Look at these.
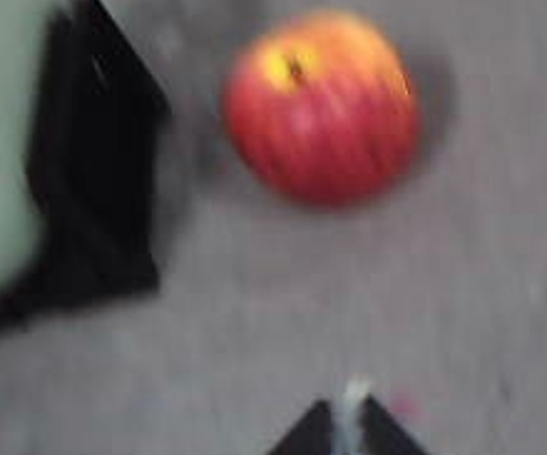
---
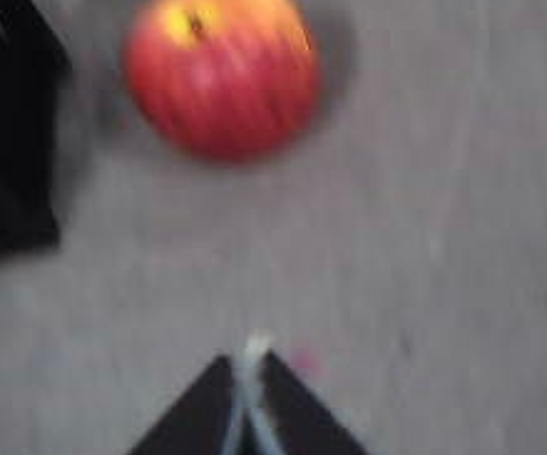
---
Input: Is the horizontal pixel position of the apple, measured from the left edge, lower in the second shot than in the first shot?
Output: yes
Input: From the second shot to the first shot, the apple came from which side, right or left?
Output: left
